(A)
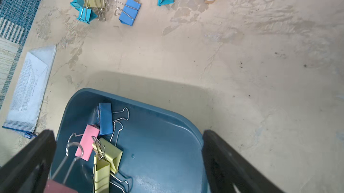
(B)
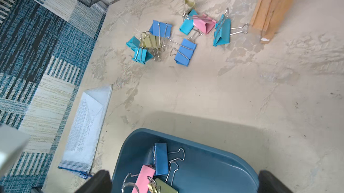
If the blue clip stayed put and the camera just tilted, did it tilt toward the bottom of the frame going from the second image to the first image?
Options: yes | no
yes
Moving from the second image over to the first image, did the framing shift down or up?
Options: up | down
down
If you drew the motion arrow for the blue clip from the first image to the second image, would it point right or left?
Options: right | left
right
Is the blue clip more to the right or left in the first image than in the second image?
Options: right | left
left
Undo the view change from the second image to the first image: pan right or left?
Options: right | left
left
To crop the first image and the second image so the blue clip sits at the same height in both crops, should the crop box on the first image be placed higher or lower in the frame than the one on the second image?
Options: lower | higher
higher
